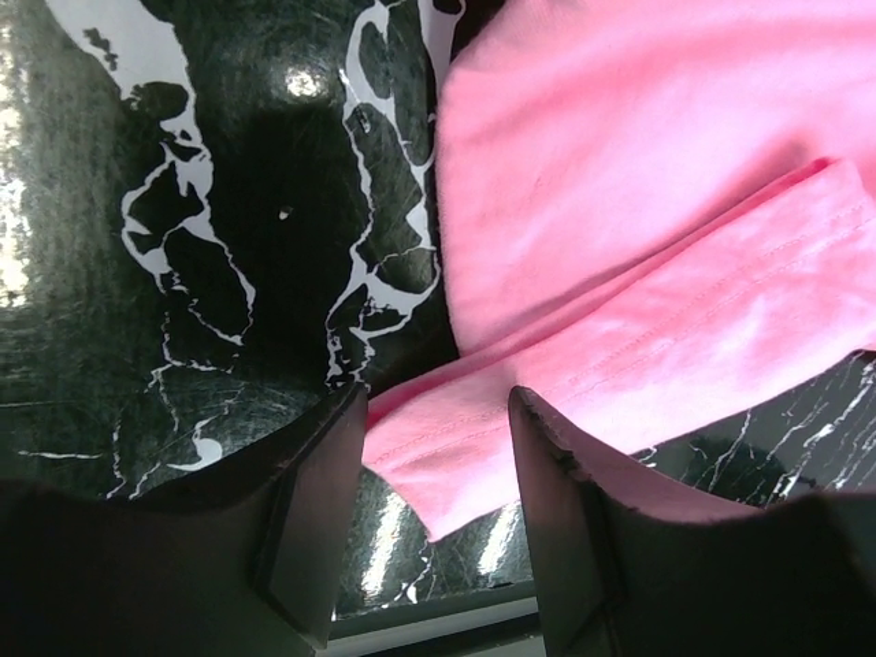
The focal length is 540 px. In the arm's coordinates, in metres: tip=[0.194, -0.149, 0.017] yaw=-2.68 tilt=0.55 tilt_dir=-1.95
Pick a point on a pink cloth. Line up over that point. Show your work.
Pink cloth: at (659, 163)
Spot straight below the gripper: (428, 395)
Error right in the picture ≈ 0.070 m
Error up in the picture ≈ 0.059 m
Picture right, in the arm's axes = (cos(yaw), sin(yaw)) = (cos(-2.68), sin(-2.68)) = (-0.895, -0.445)
Picture up, in the arm's axes = (-sin(yaw), cos(yaw)) = (0.445, -0.895)
Move = error right * picture right + error up * picture up = 0.070 * (-0.895, -0.445) + 0.059 * (0.445, -0.895) = (-0.036, -0.084) m
New position = tip + move = (0.194, -0.149) + (-0.036, -0.084) = (0.158, -0.233) m
Length of the move = sqrt((-0.036)^2 + (-0.084)^2) = 0.091 m
Lined up already (within 0.02 m)? 0.091 >= 0.02, so no
